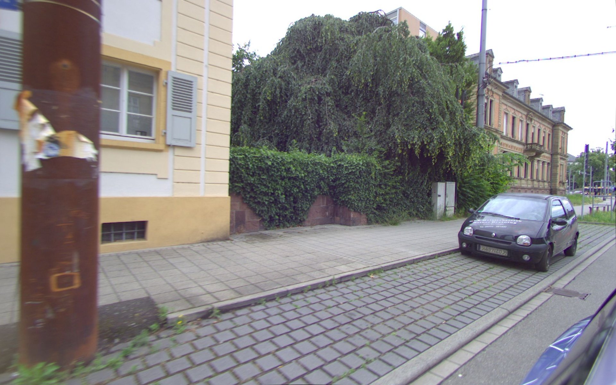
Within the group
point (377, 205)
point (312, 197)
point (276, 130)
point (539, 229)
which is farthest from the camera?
point (276, 130)

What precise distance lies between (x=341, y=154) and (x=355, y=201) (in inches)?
87.9

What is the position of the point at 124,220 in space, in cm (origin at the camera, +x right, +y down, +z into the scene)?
(-312, 53, 556)

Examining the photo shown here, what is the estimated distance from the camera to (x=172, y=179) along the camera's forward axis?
20.1ft

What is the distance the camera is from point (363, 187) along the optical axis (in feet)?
31.5

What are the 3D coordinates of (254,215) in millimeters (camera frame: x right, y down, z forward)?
(-1245, 639, 8073)

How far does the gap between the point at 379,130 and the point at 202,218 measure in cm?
695

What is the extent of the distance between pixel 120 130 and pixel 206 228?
2.36m

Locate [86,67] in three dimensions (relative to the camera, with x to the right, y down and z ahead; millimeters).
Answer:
(-1657, -886, 2423)

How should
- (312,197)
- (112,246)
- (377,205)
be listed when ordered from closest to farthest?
1. (112,246)
2. (312,197)
3. (377,205)

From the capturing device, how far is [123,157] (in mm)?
5555

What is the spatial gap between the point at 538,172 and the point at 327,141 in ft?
146

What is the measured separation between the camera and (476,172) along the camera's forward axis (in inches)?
568

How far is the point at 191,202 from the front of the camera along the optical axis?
6330 millimetres

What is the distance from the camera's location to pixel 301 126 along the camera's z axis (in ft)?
35.9

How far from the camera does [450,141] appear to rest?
10.3 m

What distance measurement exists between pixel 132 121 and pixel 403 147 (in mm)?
7827

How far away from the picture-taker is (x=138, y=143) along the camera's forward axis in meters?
5.66

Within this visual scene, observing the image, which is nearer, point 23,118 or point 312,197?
point 23,118

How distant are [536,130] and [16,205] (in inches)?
2028

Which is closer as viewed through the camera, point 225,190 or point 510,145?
point 225,190

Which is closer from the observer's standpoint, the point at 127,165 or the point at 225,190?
the point at 127,165

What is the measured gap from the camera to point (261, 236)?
741 cm
